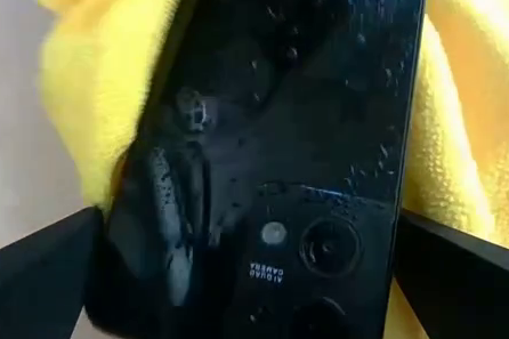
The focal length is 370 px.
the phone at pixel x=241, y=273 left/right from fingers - 0.5 centimetres to the left
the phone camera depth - 8.8 centimetres
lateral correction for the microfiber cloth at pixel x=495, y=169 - right
